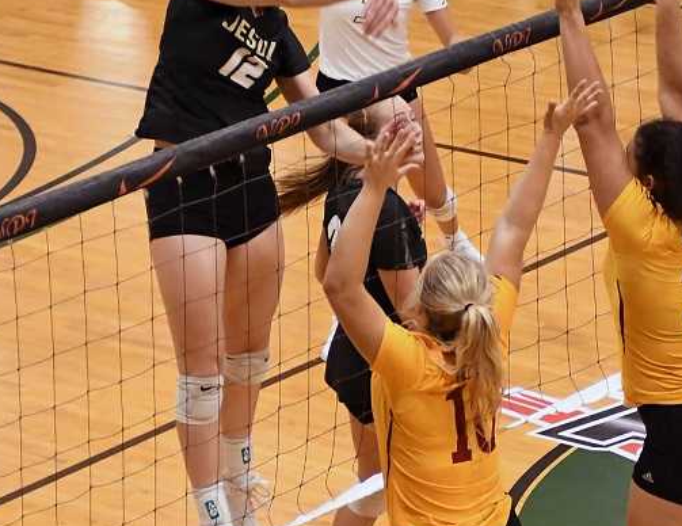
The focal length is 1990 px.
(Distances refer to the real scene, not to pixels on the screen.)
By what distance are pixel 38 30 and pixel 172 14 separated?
6.98 m

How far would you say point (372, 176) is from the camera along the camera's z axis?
486 cm

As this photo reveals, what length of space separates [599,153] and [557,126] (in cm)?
13

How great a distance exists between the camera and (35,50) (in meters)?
12.3

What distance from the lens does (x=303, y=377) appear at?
26.8 feet

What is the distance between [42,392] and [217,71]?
2.53 meters

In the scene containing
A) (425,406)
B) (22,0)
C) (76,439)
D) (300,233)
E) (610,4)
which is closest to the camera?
(425,406)

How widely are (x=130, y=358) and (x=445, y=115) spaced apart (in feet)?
10.4

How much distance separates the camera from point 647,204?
5.05 meters

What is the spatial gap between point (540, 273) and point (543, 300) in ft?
0.83

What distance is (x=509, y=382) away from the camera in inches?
314

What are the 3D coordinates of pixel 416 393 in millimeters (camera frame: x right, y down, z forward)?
(183, 315, 4782)

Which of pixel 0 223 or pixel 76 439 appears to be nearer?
pixel 0 223

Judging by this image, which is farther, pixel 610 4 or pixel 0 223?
pixel 610 4

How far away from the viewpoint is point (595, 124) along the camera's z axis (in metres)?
5.09

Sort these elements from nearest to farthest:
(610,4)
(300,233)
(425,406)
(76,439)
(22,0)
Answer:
1. (425,406)
2. (610,4)
3. (76,439)
4. (300,233)
5. (22,0)

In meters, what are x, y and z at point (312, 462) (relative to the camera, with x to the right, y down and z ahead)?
(-0.11, 0.75, 7.47)

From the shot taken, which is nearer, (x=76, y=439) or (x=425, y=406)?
(x=425, y=406)

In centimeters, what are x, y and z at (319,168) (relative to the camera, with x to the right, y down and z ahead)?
(-7, -30, 643)

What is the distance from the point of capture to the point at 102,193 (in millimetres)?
5212

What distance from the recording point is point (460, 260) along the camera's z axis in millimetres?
4758

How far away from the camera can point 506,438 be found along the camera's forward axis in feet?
24.8

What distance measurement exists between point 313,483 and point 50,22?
627cm
